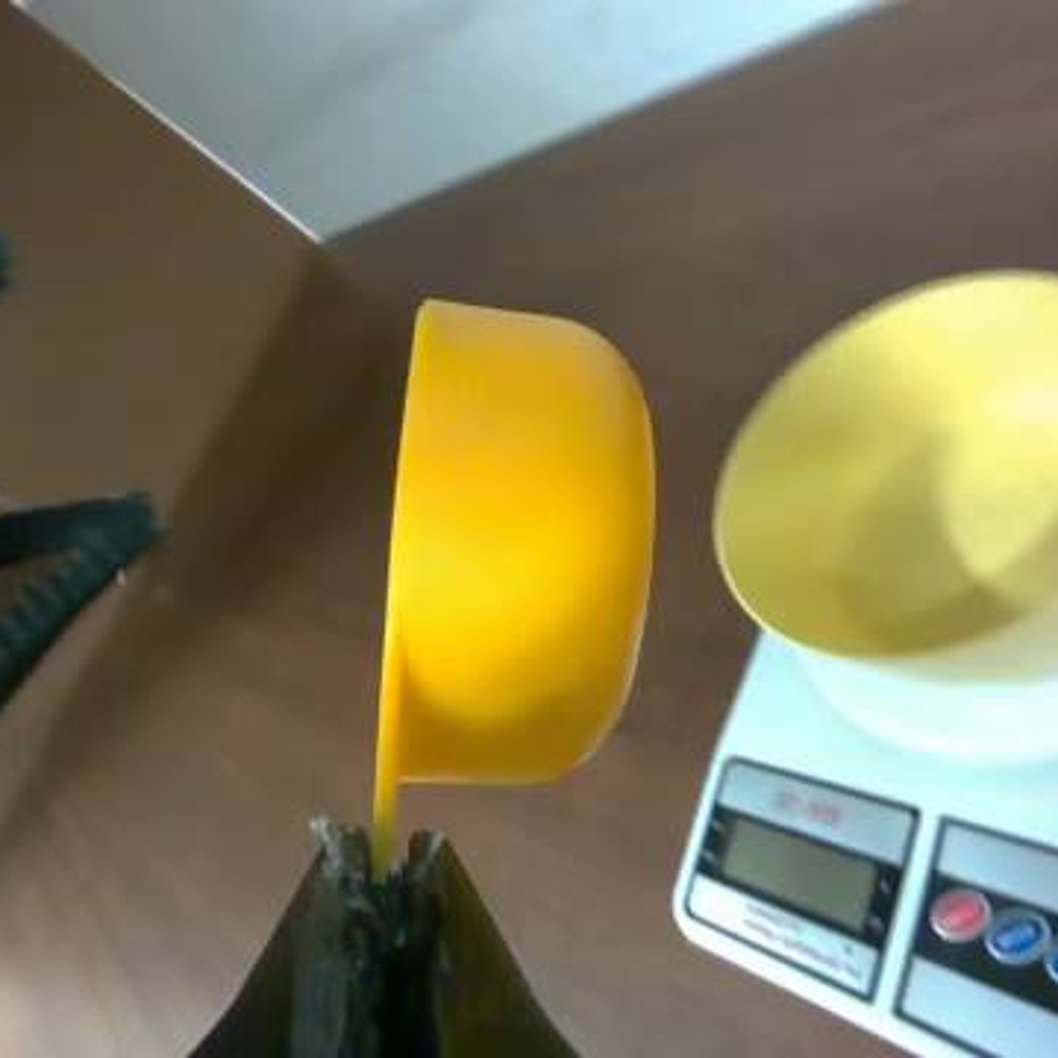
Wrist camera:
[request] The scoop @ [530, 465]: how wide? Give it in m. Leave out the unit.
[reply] 0.029
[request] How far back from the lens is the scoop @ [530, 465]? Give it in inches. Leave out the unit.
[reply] 3.9
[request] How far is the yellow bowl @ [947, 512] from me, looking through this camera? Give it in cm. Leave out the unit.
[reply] 29.1
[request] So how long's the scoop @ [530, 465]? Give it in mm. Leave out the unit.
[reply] 55
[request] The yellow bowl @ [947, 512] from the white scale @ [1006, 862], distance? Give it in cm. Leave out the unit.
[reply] 10.2
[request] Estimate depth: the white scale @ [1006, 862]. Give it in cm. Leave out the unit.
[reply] 25.1
